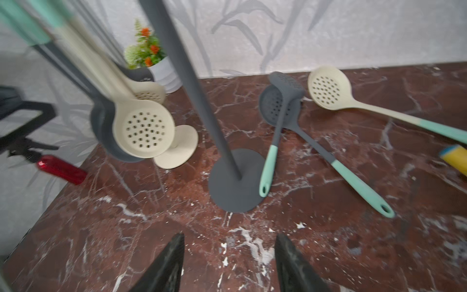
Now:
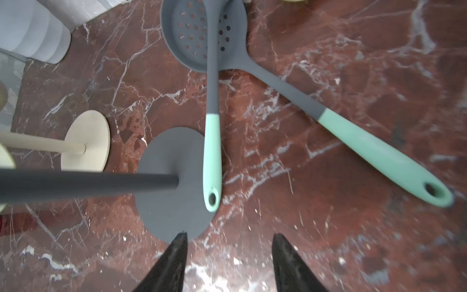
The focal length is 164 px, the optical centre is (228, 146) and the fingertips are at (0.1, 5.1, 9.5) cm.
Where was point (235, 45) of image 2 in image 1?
[290, 118]
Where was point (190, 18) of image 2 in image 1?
[272, 99]
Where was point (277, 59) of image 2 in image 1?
[313, 131]
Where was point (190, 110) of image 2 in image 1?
[256, 142]
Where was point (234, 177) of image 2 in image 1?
[278, 183]
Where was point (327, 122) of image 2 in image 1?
[336, 166]
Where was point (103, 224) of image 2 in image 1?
[177, 193]
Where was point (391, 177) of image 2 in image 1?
[365, 199]
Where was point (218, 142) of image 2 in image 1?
[274, 161]
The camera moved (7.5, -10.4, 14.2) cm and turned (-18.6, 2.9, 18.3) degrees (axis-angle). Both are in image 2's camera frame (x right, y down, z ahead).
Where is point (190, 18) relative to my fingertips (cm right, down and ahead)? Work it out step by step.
Match in image 1: (272, 99)
Lens distortion: small
Corrected for the turn = (272, 99) rotated by (18.6, -2.9, -18.3) degrees = (241, 22)
Parallax in x = 241 - 190 = 51 px
Pixels from centre = 241 - 228 = 13 px
Depth = (focal length * move right - pixels from centre * move ahead) / parallax = (164 * 7.5 - 13 * 14.2) / 51 = (1230 - 184.6) / 51 = 1045.4 / 51 = 20.5 cm
Right of the camera ~ -4.6 cm
Down from the camera ~ -15.0 cm
From the fingertips = (right, down, depth) - fingertips = (-4.6, -15.0, 20.5) - (0.1, 5.1, 9.5) = (-4.7, -20.1, 11.0) cm
Is that point where the fingertips would close? no
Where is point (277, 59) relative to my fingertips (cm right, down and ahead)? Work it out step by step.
Match in image 1: (313, 131)
Lens distortion: small
Corrected for the turn = (313, 131) rotated by (18.6, -2.9, -18.3) degrees = (293, 47)
Parallax in x = 293 - 277 = 16 px
Pixels from centre = 293 - 228 = 65 px
Depth = (focal length * move right - pixels from centre * move ahead) / parallax = (164 * 7.5 - 65 * 14.2) / 16 = (1230 - 923) / 16 = 307 / 16 = 19.2 cm
Right of the camera ~ 5.8 cm
Down from the camera ~ -9.6 cm
From the fingertips = (right, down, depth) - fingertips = (5.8, -9.6, 19.2) - (0.1, 5.1, 9.5) = (5.7, -14.7, 9.7) cm
Is that point where the fingertips would close? no
